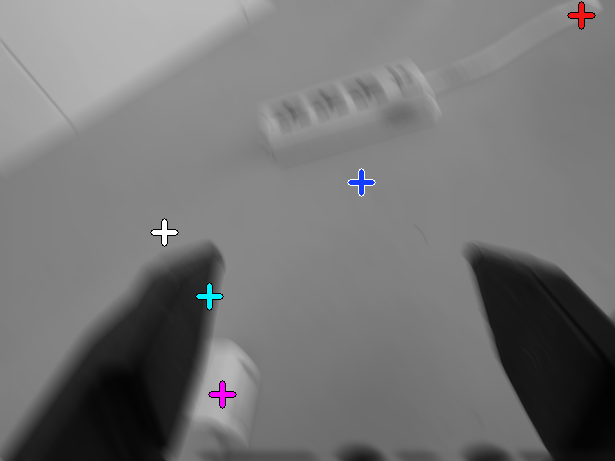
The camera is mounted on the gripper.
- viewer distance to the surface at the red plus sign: 43.0 cm.
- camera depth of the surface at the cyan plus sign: 9.4 cm.
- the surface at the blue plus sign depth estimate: 34.7 cm.
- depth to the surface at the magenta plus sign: 21.4 cm.
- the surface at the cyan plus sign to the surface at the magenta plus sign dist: 14.4 cm.
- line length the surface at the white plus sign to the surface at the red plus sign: 51.9 cm.
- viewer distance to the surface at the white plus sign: 37.5 cm.
